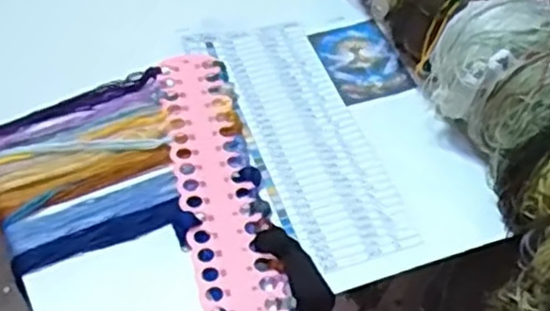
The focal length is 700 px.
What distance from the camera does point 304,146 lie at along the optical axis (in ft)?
1.851

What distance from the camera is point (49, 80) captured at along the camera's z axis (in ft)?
3.209

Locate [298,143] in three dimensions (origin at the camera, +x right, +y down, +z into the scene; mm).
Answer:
(19, -10, 566)

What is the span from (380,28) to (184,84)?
0.194 metres

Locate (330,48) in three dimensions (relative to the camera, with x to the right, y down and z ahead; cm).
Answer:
(5.0, -9.6, 63.4)

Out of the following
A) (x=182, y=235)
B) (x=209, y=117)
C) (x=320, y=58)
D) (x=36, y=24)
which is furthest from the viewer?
(x=36, y=24)

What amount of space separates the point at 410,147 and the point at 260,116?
0.412 feet

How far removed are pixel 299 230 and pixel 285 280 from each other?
0.153 feet

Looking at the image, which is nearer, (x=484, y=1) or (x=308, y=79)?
(x=484, y=1)

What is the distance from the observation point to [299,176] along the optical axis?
0.545 meters

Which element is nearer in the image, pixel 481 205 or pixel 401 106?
pixel 481 205

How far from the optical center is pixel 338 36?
25.46 inches

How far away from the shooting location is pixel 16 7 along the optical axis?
2.897ft

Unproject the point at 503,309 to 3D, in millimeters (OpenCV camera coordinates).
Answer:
(183, 123, 552)

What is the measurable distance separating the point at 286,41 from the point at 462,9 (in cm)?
16.8

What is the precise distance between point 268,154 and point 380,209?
9.9cm

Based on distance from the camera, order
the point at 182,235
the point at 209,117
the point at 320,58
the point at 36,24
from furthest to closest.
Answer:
the point at 36,24 > the point at 320,58 > the point at 209,117 > the point at 182,235

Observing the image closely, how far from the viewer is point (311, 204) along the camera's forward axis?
1.730 feet

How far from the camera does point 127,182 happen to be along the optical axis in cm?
53.0

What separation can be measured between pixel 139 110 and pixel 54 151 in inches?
2.95

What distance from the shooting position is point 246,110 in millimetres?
581

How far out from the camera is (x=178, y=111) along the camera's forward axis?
0.569 metres

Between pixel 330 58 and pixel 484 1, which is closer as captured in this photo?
pixel 484 1
